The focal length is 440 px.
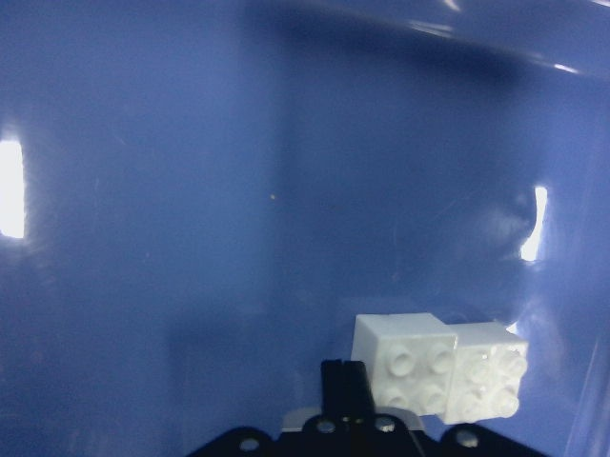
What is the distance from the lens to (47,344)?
136 mm

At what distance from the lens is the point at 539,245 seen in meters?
0.186

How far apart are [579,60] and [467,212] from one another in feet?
0.230

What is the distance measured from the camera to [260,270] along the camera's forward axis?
152mm

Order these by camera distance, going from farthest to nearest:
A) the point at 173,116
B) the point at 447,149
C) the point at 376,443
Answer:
the point at 447,149
the point at 173,116
the point at 376,443

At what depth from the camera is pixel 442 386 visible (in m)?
0.159

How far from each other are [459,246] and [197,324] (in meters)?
0.103

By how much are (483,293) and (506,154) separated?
0.187 ft

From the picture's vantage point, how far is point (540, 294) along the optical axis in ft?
0.629

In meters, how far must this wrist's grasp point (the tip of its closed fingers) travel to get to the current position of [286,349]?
0.024

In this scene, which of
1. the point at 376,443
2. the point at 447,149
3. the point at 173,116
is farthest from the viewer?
the point at 447,149

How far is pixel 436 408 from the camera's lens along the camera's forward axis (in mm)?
160

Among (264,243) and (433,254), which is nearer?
(264,243)

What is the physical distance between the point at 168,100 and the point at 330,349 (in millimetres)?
104

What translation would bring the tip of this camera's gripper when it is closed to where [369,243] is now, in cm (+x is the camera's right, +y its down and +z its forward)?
(1.0, -5.3, 0.2)

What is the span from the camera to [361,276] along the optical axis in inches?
6.46

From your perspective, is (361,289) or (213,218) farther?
(361,289)

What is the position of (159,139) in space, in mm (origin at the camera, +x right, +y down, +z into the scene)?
(-45, -27, 134)

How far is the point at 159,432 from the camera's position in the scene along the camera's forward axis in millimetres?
154

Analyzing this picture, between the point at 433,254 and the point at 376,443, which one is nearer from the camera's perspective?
the point at 376,443

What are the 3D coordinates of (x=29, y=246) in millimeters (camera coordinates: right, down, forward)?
(-82, 5, 129)

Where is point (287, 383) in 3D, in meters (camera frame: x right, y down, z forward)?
(-0.007, 0.057, 0.164)

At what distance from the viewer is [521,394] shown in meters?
0.201

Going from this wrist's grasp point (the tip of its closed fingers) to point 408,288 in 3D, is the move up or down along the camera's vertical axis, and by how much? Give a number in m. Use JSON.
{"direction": "up", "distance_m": 0.035}

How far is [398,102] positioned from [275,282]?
76 millimetres

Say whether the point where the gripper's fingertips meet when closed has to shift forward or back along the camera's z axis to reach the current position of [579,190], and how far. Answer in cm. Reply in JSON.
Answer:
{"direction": "forward", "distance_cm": 2.6}

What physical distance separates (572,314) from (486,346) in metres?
0.065
